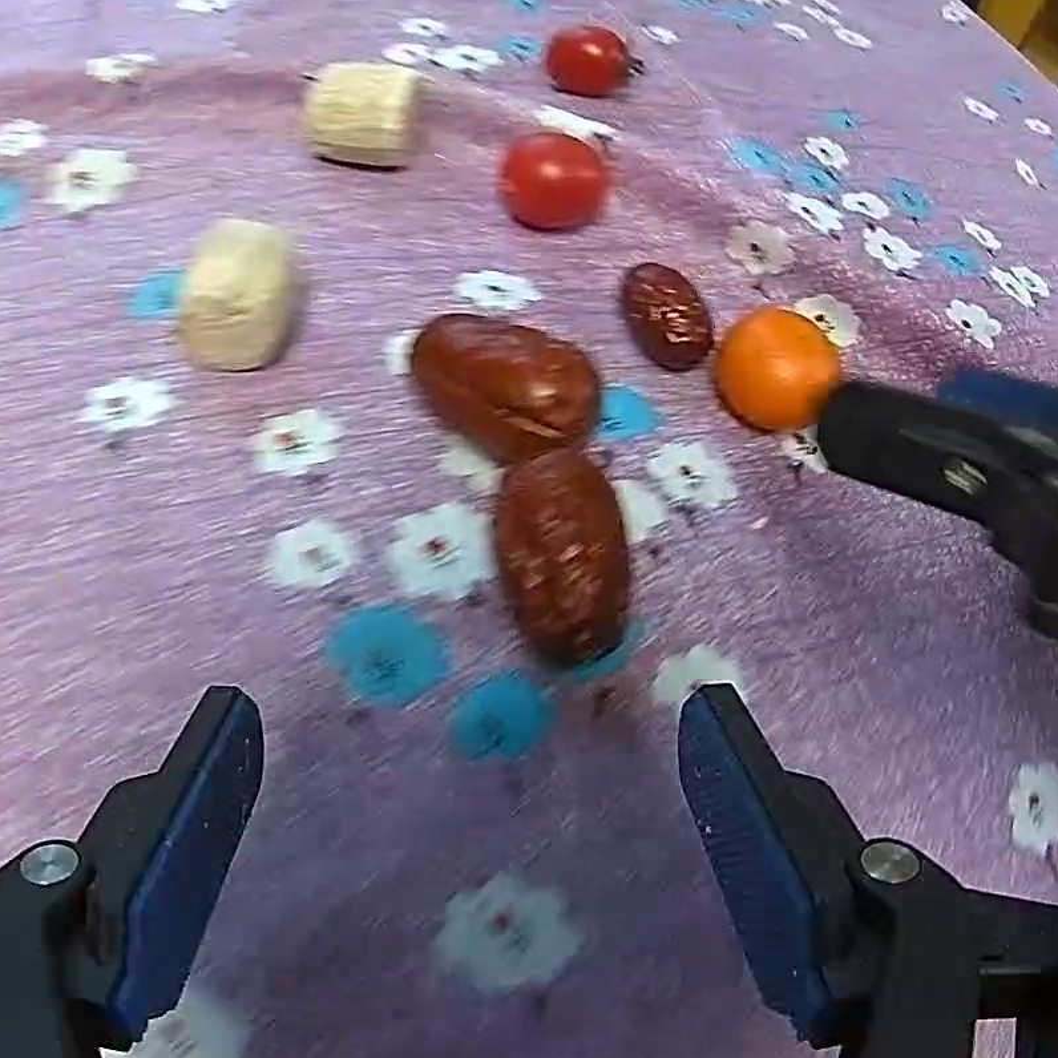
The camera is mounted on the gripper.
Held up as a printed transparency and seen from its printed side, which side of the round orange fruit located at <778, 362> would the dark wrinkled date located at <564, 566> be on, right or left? left
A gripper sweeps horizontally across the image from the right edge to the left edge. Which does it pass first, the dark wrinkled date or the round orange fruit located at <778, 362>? the round orange fruit
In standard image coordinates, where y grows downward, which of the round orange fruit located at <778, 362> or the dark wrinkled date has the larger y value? the dark wrinkled date
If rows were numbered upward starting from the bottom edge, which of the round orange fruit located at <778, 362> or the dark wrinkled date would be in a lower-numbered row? the dark wrinkled date
